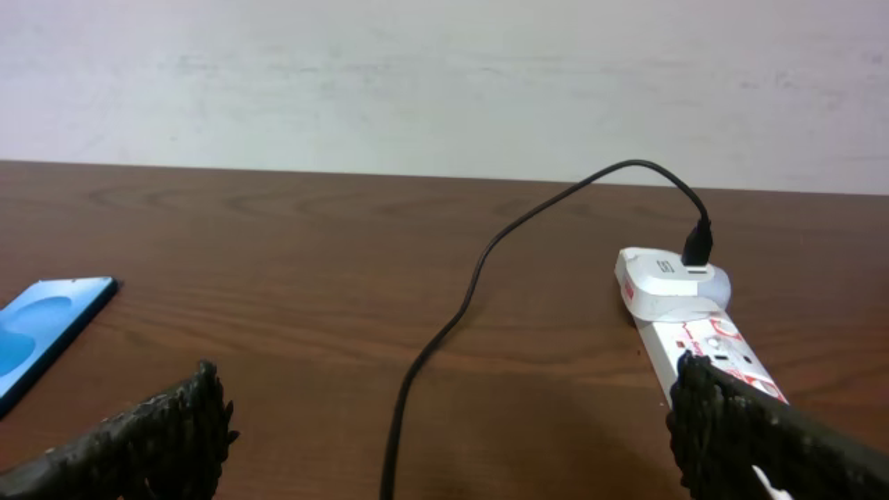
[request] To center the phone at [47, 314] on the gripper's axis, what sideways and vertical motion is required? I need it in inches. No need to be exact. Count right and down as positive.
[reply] -13, 5
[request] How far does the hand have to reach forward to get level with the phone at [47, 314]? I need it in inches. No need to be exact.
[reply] 9
